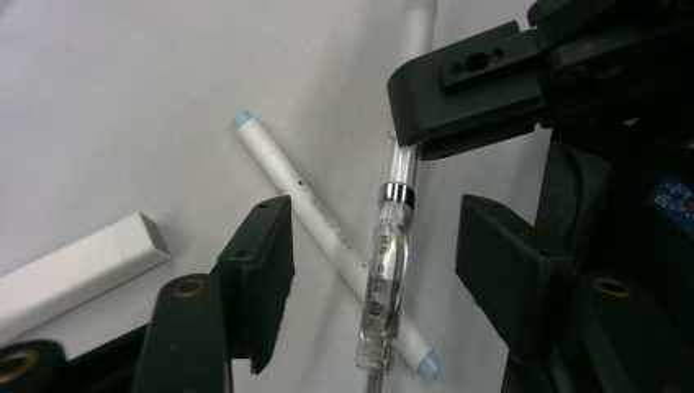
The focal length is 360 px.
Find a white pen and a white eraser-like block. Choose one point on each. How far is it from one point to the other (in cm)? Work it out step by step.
White pen: at (328, 238), depth ≈ 15.6 cm
White eraser-like block: at (74, 266), depth ≈ 13.7 cm
Offset across the image ≈ 9.8 cm
Depth offset = 15.6 − 13.7 = 1.9 cm
Distance = √(offset across the image² + depth offset²) = √(9.8² + 1.9²) = 10.0 cm
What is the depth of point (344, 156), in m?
0.182
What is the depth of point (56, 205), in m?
0.165
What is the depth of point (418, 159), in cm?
11.3
